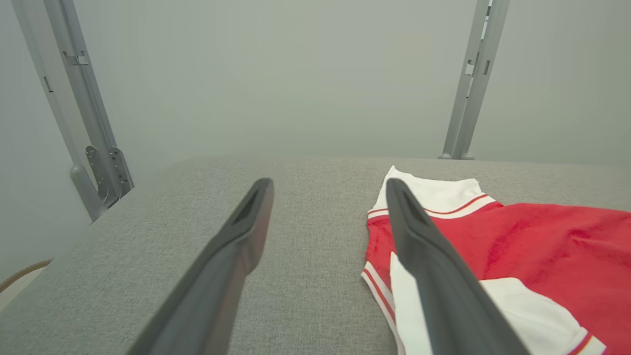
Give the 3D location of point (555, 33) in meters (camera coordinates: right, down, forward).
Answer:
(0.587, -0.352, 0.648)

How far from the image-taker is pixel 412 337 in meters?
0.186

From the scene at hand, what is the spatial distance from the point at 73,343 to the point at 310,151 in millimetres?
656

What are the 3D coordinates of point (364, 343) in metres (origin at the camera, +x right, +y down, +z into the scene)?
(0.037, 0.125, 0.211)

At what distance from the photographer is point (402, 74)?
0.711 m

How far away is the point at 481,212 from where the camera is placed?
12.38 inches

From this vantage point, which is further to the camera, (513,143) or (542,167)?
(513,143)

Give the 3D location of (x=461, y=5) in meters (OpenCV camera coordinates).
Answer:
(0.342, -0.402, 0.632)

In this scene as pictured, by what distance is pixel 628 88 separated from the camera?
2.265 feet

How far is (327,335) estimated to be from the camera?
216 mm

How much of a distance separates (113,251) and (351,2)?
0.662 meters

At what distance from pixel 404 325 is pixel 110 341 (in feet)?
0.726

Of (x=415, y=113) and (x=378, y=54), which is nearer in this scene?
(x=378, y=54)

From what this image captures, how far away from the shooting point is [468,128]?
0.780 meters

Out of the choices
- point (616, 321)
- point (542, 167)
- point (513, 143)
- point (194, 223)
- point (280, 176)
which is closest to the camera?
point (616, 321)

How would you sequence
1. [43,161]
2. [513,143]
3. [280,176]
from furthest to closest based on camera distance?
[513,143] > [43,161] > [280,176]

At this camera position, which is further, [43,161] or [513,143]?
[513,143]

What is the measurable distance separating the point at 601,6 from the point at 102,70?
49.02 inches

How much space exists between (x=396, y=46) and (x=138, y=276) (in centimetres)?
69.0

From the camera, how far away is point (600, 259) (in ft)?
0.857

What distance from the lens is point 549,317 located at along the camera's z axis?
7.89 inches

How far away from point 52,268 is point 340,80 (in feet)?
2.134

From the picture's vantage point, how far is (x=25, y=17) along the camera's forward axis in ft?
1.796
